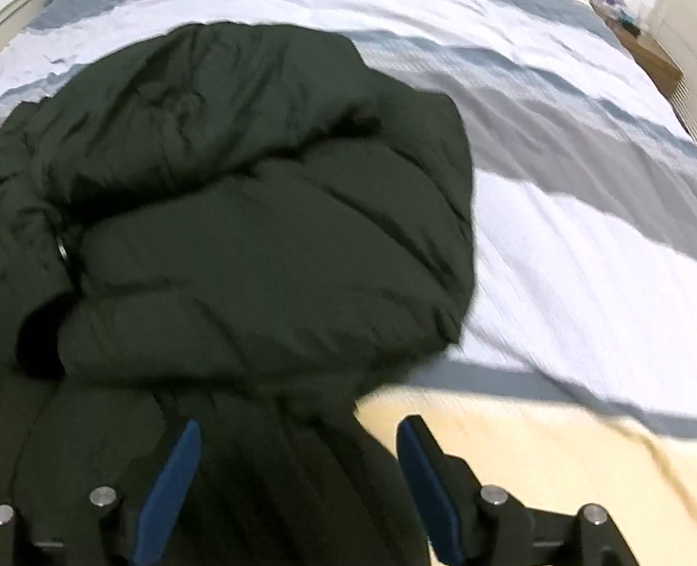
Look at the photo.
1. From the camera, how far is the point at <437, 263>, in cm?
I'd say 20.6cm.
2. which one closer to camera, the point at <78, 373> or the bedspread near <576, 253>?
The closer one is the point at <78, 373>.
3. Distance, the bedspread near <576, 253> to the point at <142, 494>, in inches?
It comes to 13.1in.
